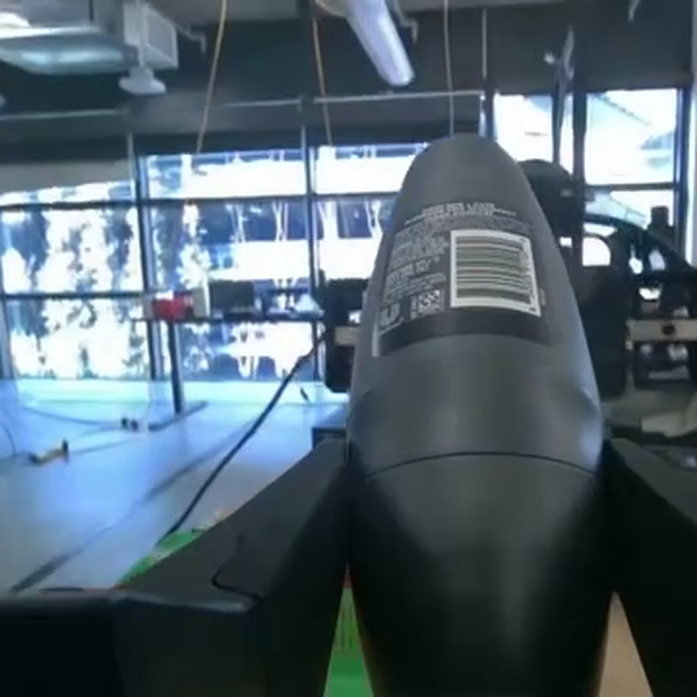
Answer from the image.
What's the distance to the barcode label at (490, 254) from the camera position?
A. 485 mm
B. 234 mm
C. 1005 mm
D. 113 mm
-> D
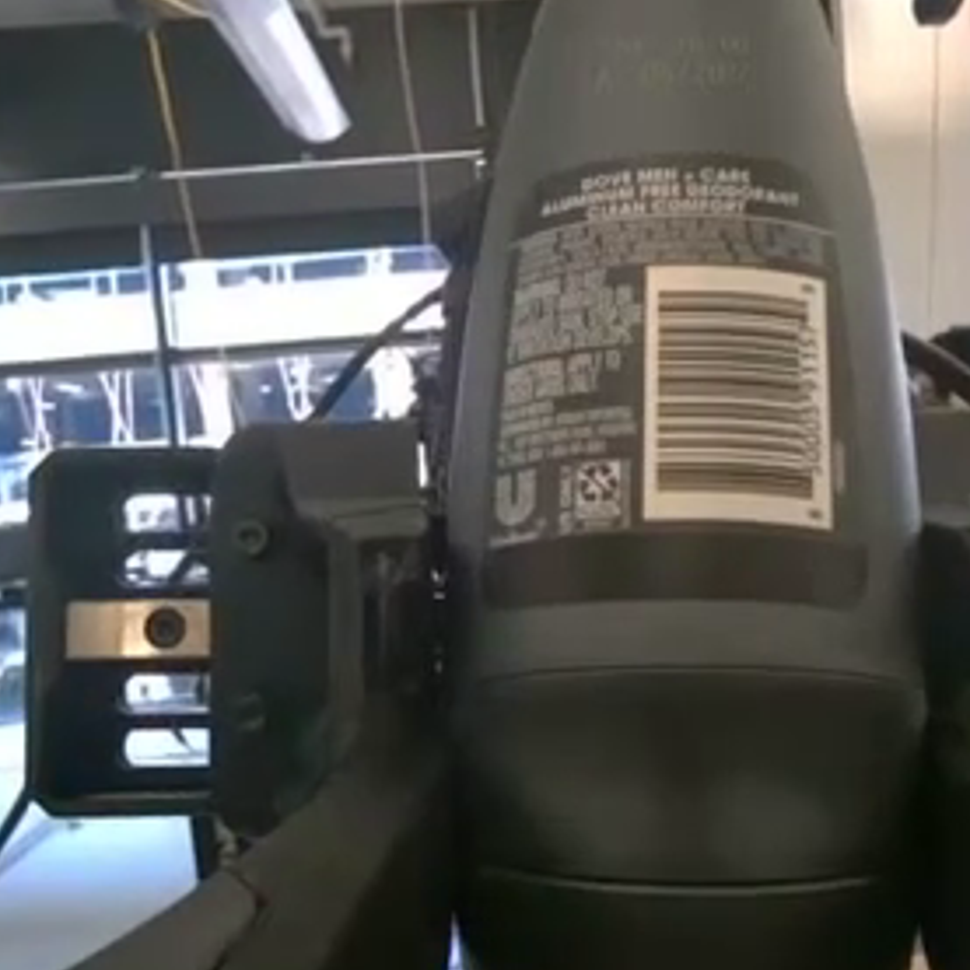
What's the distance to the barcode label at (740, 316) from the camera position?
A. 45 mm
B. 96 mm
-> B
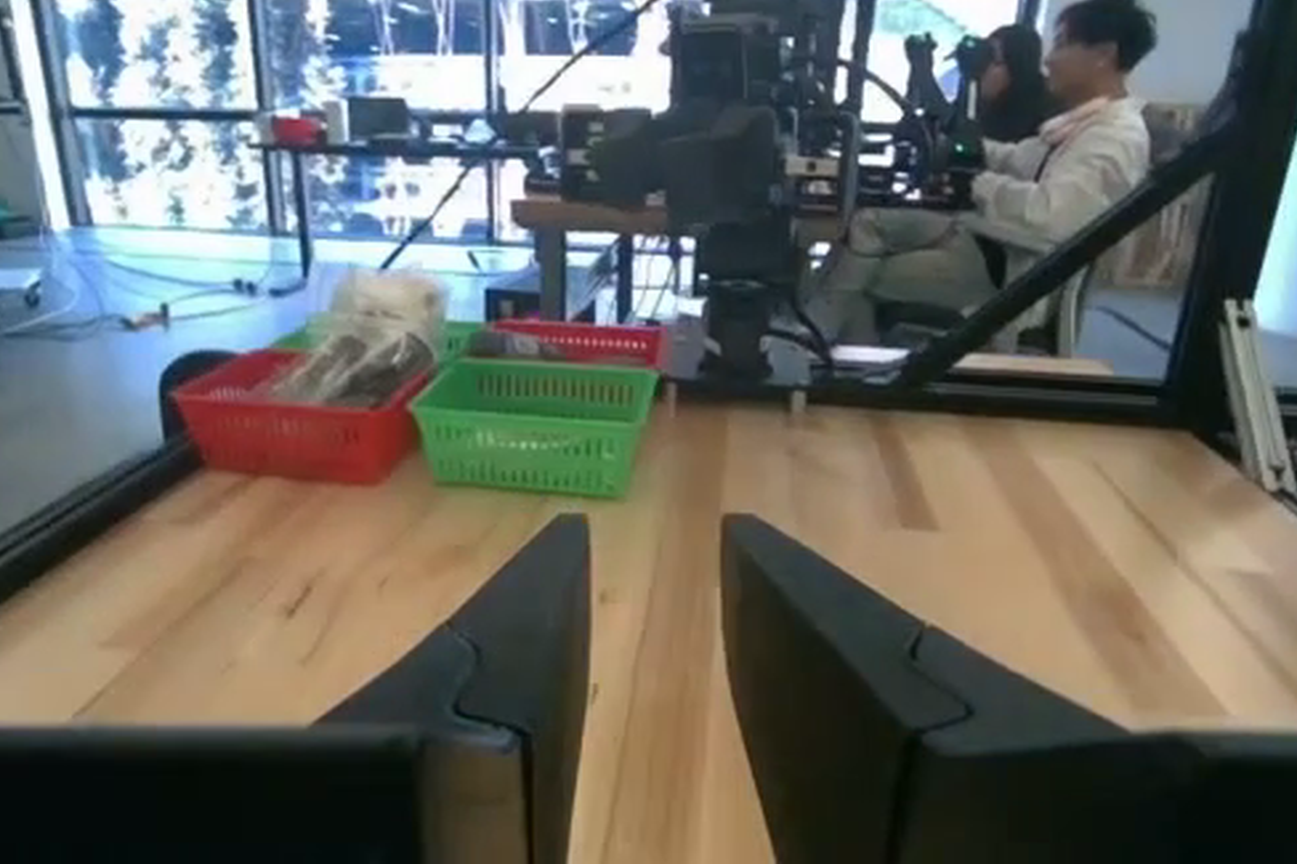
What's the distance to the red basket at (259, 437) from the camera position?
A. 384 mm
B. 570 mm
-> B
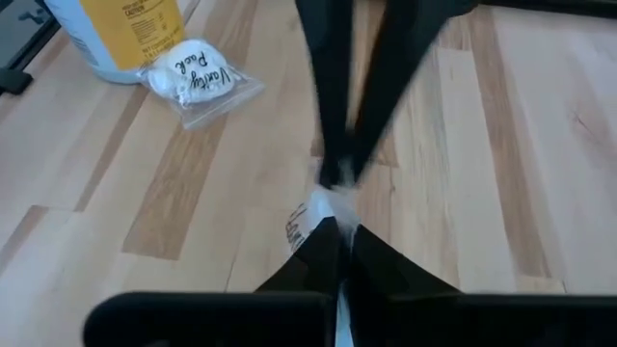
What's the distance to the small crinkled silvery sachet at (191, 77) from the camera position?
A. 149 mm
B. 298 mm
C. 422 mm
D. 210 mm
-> B
